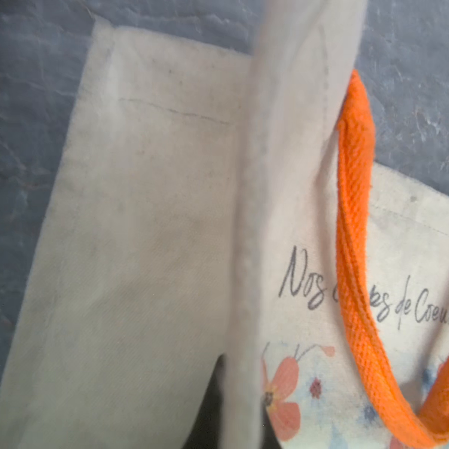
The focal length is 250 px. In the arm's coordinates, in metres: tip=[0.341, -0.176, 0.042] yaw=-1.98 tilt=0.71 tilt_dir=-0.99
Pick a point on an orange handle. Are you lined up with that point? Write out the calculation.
Orange handle: pixel (424, 431)
Spot straight below the gripper: (203, 339)
Error right in the image ≈ 0.120 m
Error up in the image ≈ -0.053 m
Image right, in the arm's axes = (cos(yaw), sin(yaw)) = (cos(-1.98), sin(-1.98)) = (-0.398, -0.917)
Image up, in the arm's axes = (-sin(yaw), cos(yaw)) = (0.917, -0.398)
Move = error right × image right + error up × image up = 0.120 × (-0.398, -0.917) + (-0.053) × (0.917, -0.398) = (-0.096, -0.089) m
New position = tip + move = (0.341, -0.176) + (-0.096, -0.089) = (0.245, -0.265) m
Distance to move = √((-0.096)² + (-0.089)²) = 0.131 m
Lined up (within 0.02 m)? 0.131 ≥ 0.02, so no
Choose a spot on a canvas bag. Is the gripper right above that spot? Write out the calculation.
Canvas bag: pixel (102, 278)
Spot straight below the gripper: (203, 339)
Error right in the image ≈ -0.046 m
Error up in the image ≈ 0.031 m
Image right, in the arm's axes = (cos(yaw), sin(yaw)) = (cos(-1.98), sin(-1.98)) = (-0.398, -0.917)
Image up, in the arm's axes = (-sin(yaw), cos(yaw)) = (0.917, -0.398)
Move = error right × image right + error up × image up = -0.046 × (-0.398, -0.917) + 0.031 × (0.917, -0.398) = (0.047, 0.030) m
New position = tip + move = (0.341, -0.176) + (0.047, 0.030) = (0.388, -0.146) m
Distance to move = √(0.047² + 0.030²) = 0.056 m
Lined up (within 0.02 m)? 0.056 ≥ 0.02, so no
